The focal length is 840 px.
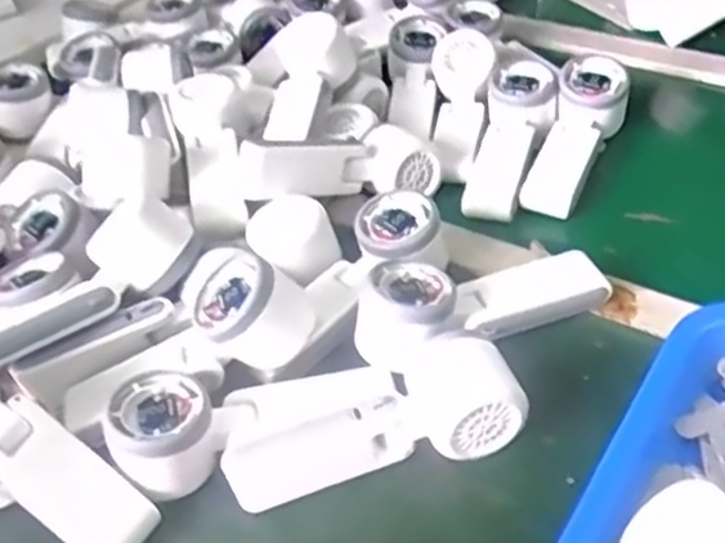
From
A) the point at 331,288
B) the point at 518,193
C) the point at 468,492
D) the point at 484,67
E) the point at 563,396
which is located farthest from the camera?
the point at 484,67

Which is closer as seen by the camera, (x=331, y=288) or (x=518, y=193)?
(x=331, y=288)

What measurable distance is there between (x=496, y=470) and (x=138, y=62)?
516 millimetres

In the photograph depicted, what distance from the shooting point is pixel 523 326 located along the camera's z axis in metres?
0.547

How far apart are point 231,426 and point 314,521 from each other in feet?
0.255

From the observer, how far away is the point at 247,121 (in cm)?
70.3

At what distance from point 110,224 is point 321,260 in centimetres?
14.3

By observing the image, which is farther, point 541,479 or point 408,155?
point 408,155

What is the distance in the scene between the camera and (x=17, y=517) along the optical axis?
51.7cm

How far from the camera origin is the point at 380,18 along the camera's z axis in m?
0.922

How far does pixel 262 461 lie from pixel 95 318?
16.1 centimetres

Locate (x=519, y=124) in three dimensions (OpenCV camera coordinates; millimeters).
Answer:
(134, -126, 715)

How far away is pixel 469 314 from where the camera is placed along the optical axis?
0.541 m

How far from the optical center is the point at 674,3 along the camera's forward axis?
848mm

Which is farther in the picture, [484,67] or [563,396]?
[484,67]

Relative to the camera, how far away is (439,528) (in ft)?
1.503

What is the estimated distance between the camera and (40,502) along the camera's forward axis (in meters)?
0.465

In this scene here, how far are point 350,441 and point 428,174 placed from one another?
0.271 metres

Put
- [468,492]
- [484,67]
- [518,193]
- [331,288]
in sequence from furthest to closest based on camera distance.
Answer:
1. [484,67]
2. [518,193]
3. [331,288]
4. [468,492]

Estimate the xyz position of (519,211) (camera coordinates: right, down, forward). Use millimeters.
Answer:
(123, -47, 656)

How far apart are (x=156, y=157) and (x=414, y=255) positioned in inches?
8.13

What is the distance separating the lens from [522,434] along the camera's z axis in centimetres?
49.6

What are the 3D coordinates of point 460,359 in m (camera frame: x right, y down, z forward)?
(0.056, 0.050, 0.478)
